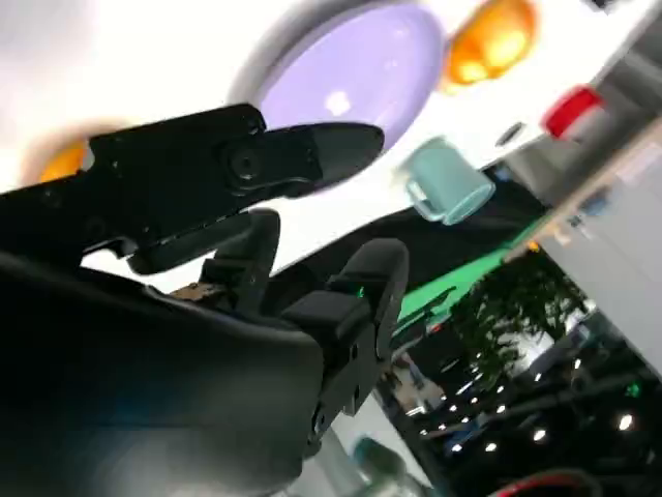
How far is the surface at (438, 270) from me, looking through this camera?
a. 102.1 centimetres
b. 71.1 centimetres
a. 102.1 centimetres
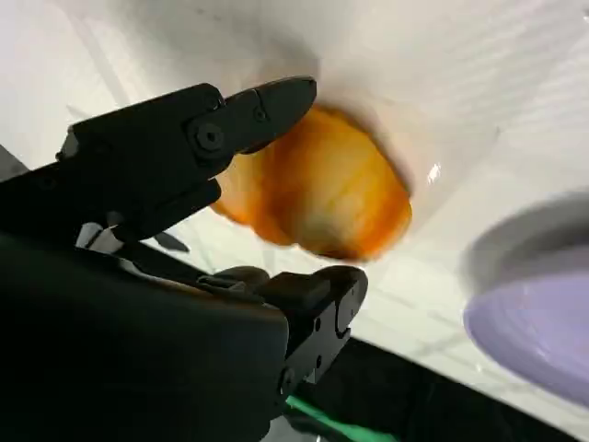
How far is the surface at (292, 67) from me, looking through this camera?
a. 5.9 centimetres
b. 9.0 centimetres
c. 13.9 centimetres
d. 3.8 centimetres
c. 13.9 centimetres
